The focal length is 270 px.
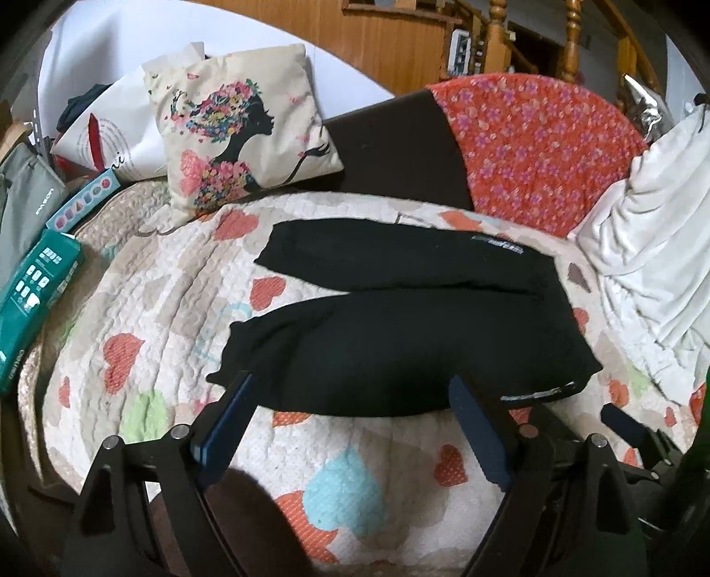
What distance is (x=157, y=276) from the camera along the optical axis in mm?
377

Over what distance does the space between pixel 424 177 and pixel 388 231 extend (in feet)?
0.71

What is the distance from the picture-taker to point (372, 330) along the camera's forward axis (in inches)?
13.27

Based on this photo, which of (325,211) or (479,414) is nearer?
(479,414)

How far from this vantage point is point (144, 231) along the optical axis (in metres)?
0.42

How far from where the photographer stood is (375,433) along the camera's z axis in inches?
10.20

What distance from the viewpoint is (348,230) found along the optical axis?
17.83 inches

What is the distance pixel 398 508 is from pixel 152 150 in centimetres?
75.6

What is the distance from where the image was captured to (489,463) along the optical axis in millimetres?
67

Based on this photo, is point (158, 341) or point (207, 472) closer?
point (207, 472)

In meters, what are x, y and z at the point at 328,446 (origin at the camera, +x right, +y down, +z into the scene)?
(-0.027, 0.152, 0.251)

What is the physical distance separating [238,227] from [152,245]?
0.598ft

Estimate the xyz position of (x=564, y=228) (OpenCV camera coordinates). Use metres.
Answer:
(0.578, -0.194, 0.571)

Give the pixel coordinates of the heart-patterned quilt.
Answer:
[169, 320]

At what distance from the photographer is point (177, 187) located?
42.3 cm

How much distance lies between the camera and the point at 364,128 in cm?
51.1

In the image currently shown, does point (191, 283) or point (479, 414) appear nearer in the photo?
point (479, 414)

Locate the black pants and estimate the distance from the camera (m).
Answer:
(400, 337), 0.329 m

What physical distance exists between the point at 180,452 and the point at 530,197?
73.8 cm
